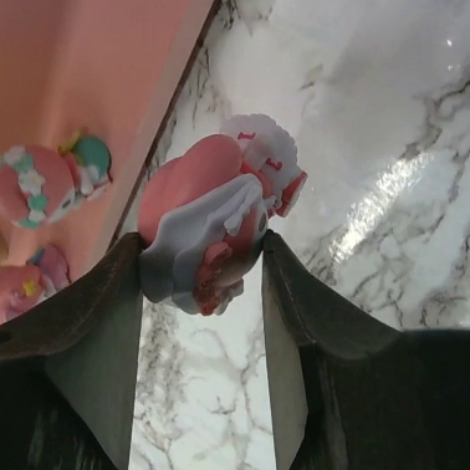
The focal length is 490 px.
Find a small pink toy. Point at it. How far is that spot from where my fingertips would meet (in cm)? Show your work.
Where the fingertips would meet: pixel (204, 245), depth ≈ 14.9 cm
Small pink toy: pixel (209, 203), depth ≈ 12.2 cm
Forward = object depth - fingertip depth = 12.2 - 14.9 = -2.7 cm
Right of the fingertips ≈ 0.2 cm
Down from the fingertips ≈ -1.4 cm
Distance = √(forward² + right² + down²) = √((-2.7)² + 0.2² + (-1.4)²) = 3.0 cm
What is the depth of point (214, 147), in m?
0.128
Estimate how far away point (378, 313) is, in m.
0.219
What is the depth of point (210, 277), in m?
0.128
